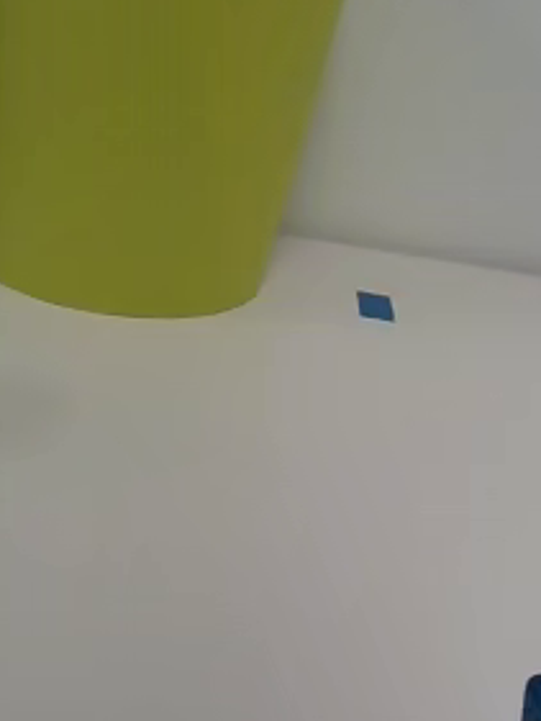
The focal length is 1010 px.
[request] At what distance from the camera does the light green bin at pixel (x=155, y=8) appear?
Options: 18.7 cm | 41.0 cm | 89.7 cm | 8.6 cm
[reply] 41.0 cm
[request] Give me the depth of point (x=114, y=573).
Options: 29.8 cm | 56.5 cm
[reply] 29.8 cm
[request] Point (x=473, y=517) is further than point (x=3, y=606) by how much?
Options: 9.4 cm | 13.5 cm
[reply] 9.4 cm
